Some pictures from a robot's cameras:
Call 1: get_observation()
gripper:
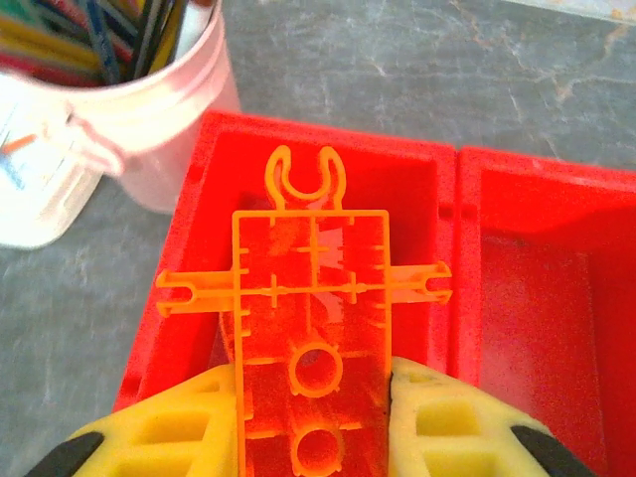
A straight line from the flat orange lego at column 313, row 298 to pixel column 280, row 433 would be 3 cm long.
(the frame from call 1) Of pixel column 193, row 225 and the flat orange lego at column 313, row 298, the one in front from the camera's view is the flat orange lego at column 313, row 298.
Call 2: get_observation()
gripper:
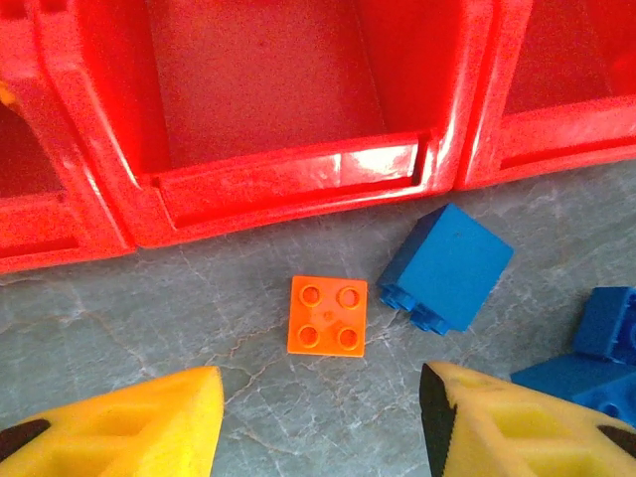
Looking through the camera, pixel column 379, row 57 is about 17 cm away.
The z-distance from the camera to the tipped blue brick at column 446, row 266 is 15 cm.
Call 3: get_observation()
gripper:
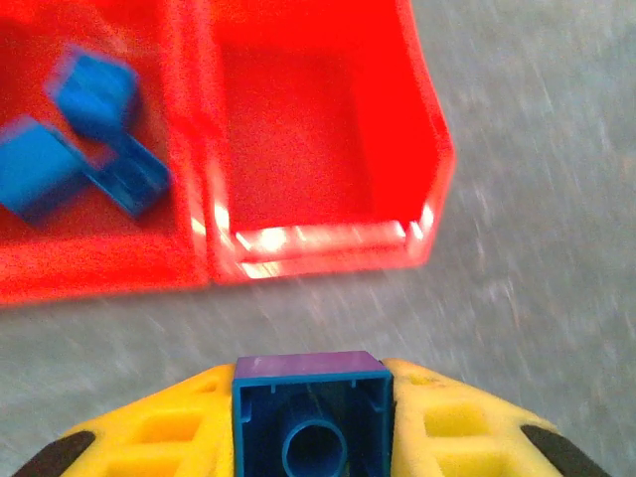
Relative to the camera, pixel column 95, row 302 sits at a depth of 21 cm.
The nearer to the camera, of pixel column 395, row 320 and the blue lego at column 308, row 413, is the blue lego at column 308, row 413.
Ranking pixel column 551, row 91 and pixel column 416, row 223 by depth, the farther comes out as pixel column 551, row 91.
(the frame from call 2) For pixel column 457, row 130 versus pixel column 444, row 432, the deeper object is pixel column 457, row 130.
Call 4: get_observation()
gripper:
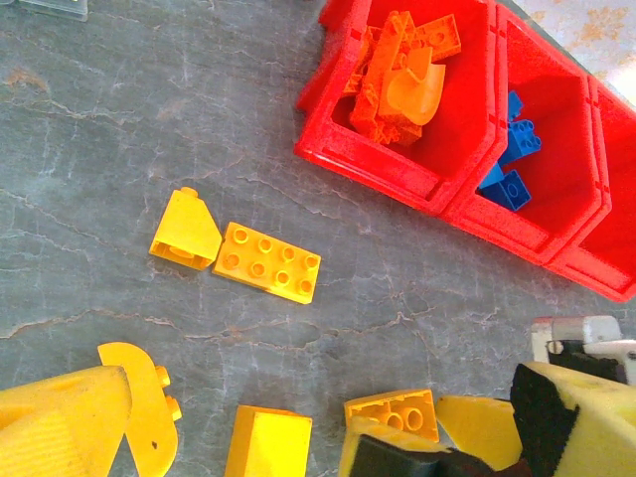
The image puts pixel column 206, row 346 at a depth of 22 cm.
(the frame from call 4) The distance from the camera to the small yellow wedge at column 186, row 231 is 20 cm.
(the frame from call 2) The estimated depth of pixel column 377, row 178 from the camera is 14 cm.
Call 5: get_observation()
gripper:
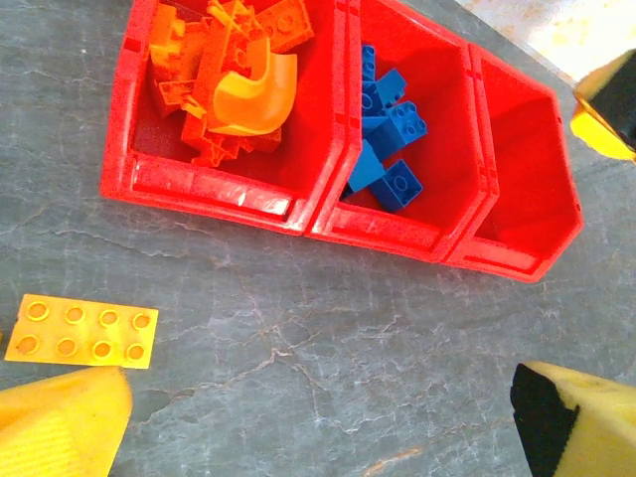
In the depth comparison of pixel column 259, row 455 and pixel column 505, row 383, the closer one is pixel column 259, row 455.
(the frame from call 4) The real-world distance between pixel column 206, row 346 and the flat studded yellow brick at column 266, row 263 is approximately 6 cm.
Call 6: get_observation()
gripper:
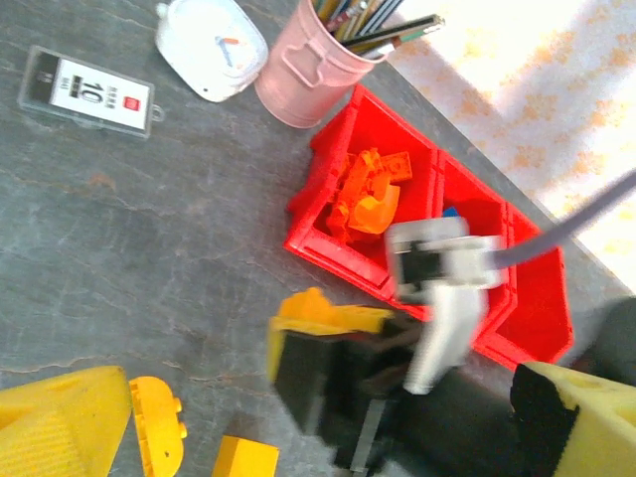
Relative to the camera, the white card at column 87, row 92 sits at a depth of 31 cm.
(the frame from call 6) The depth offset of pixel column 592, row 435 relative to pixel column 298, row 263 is -31 cm.
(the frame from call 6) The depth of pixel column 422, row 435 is 17 cm.
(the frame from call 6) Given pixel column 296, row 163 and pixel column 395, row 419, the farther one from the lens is pixel column 296, row 163.
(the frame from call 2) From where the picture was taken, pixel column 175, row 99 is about 17 cm away.
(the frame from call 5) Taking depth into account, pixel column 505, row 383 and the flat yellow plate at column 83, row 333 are 34 cm apart.
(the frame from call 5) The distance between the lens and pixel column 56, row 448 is 7 cm.
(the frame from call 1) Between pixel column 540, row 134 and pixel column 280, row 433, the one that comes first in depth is pixel column 280, row 433.
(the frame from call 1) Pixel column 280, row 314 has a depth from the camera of 8 cm.
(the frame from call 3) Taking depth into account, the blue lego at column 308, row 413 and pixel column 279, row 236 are 12 cm apart.
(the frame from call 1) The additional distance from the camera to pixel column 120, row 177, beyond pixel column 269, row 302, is 13 cm.
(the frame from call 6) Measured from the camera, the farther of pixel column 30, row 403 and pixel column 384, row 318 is pixel column 384, row 318.
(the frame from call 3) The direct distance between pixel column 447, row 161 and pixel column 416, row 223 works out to 4 cm.
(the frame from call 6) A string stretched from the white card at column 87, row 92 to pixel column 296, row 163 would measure 20 cm.
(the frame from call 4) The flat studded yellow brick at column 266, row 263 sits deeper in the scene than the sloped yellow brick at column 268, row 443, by 5 cm.
